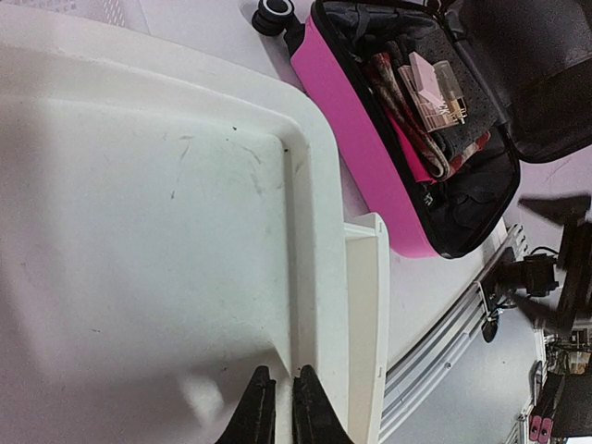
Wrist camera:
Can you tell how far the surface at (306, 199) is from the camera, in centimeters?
Depth: 11.0 cm.
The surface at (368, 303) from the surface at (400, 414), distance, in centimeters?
It's about 30.5 cm.
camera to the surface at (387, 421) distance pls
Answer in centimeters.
Approximately 39.2 cm.
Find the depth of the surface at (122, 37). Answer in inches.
3.0 in or so.
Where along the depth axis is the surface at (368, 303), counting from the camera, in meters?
Its depth is about 0.246 m.
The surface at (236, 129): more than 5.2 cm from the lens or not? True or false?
true
